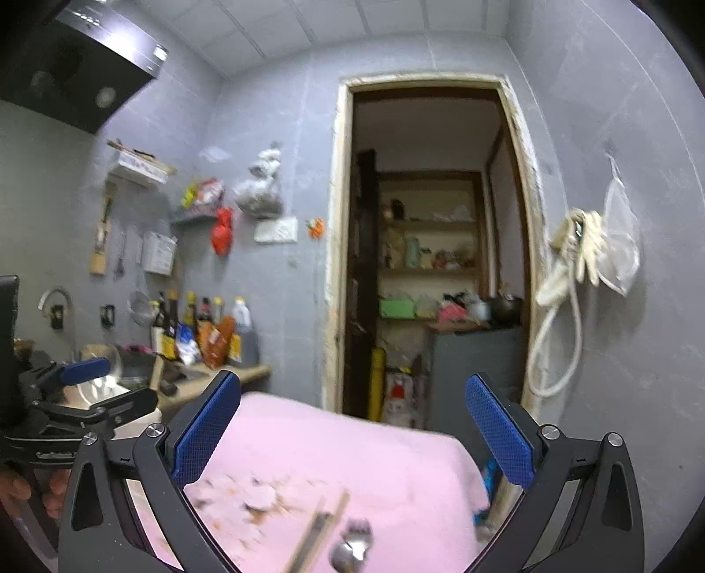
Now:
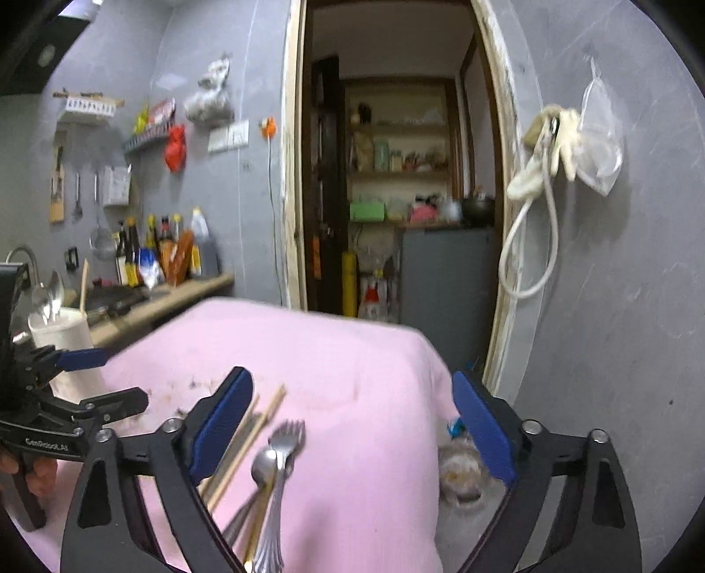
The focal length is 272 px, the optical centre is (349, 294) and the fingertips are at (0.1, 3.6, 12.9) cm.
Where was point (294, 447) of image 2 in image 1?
[366, 542]
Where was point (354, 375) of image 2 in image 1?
[406, 479]
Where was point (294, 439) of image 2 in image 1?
[365, 535]
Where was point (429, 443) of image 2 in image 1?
[473, 535]
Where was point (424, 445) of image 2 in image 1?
[471, 538]
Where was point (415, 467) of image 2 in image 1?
[467, 555]
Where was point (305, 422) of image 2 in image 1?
[369, 520]
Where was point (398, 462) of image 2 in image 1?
[453, 552]
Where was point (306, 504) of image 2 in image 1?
out of view
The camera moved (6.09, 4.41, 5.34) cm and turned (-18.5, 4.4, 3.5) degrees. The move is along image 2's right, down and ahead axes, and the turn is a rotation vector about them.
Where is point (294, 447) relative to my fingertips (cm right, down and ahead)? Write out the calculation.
In image 1: (366, 542)
Lens distortion: too large to triangulate
Depth by eye ≈ 19.9 cm
Right of the camera ≈ -4.7 cm
Down from the camera ≈ 12.9 cm
Offset = (right, down, depth) − fingertips = (-4.7, 12.9, 19.9) − (0.1, 3.6, 12.9) = (-4.8, 9.3, 7.0) cm
Would the fingertips close on that exact spot? no
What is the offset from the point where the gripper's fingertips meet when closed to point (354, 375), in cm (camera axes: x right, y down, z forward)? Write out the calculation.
In image 1: (406, 479)
Lens distortion: too large to triangulate
Depth by eye ≈ 32.6 cm
Right of the camera ≈ 0.5 cm
Down from the camera ≈ 10.0 cm
Offset = (right, down, depth) − fingertips = (0.5, 10.0, 32.6) − (0.1, 3.6, 12.9) = (0.4, 6.4, 19.7) cm
Would the fingertips close on that exact spot? no
